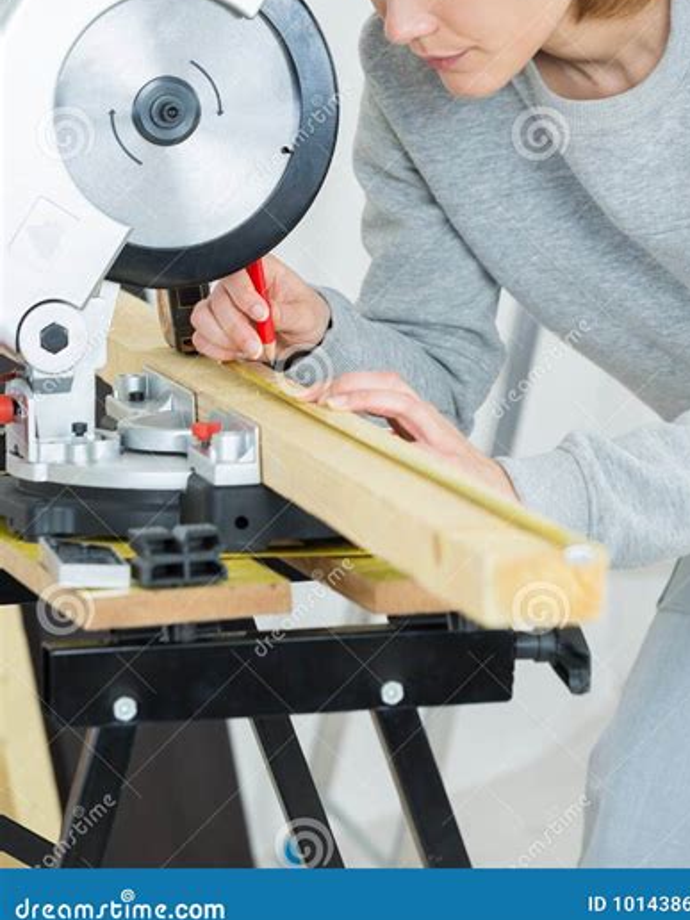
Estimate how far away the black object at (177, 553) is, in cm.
194.7
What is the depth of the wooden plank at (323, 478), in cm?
188.1
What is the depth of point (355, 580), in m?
2.035
